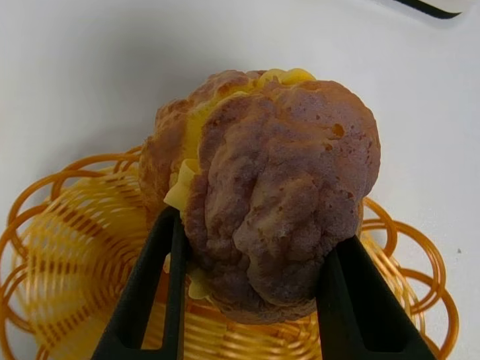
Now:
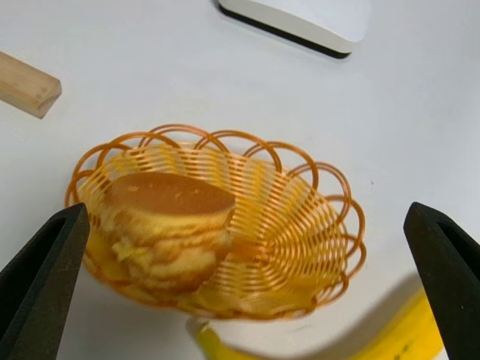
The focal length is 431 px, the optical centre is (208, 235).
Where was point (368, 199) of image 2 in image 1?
[449, 278]
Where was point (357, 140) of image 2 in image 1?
[449, 175]
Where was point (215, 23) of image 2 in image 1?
out of view
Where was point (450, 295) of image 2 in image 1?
on the gripper
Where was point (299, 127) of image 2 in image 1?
hidden
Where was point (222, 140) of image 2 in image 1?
hidden
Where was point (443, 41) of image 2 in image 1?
out of view
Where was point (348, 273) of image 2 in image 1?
out of view
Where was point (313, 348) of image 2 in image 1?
out of view
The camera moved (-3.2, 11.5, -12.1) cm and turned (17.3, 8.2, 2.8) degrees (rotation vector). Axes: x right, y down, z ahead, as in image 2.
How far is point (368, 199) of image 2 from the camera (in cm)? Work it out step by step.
Same point in image 1: (449, 278)
Lens distortion: small
With the camera's turn undone = (449, 278) rotated by (-17.3, -8.2, -2.8) degrees = (392, 399)
Shift in y = 399 - 199 = 200 px
Pixels from centre = 399 - 235 = 164 px
Depth = (focal length · move down - pixels from centre · move ahead) / shift = (431 · 11.5 - 164 · (-12.1)) / 200 = (4956.5 - (-1984.4)) / 200 = 6940.9 / 200 = 34.7 cm
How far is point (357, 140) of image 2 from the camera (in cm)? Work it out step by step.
Same point in image 1: (449, 175)
Lens distortion: small
With the camera's turn undone = (449, 175) rotated by (-17.3, -8.2, -2.8) degrees = (373, 296)
Shift in y = 296 - 140 = 156 px
Pixels from centre = 296 - 235 = 61 px
Depth = (focal length · move down - pixels from centre · move ahead) / shift = (431 · 11.5 - 61 · (-12.1)) / 156 = (4956.5 - (-738.1)) / 156 = 5694.6 / 156 = 36.5 cm
